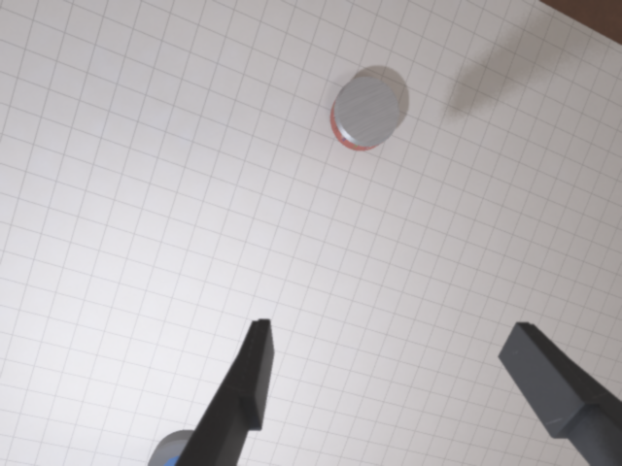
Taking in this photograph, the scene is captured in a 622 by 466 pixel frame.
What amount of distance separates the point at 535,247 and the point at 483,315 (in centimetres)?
13.4

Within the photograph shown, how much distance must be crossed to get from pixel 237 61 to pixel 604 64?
0.541 meters

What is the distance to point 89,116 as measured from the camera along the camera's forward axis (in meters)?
0.320

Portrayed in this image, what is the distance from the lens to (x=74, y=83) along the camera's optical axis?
0.314 m

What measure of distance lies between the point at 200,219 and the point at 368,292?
0.847ft

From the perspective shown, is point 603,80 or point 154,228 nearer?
point 154,228

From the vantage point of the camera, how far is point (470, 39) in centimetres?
36.4

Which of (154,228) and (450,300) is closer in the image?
(154,228)

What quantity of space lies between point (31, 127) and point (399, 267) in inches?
19.98

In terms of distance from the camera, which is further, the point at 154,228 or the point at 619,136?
the point at 619,136

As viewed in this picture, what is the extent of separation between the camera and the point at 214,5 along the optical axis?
32.3 cm

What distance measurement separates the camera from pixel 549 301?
1.378ft

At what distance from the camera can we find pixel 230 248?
0.354 metres

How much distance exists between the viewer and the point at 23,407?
1.129 ft

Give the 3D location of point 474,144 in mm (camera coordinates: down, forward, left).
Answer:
(-130, 380, -239)

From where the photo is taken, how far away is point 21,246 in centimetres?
32.5

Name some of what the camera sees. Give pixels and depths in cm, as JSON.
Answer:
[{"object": "can", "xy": [364, 114], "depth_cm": 32.3}]

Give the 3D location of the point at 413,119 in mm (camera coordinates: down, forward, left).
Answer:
(-160, 366, -144)
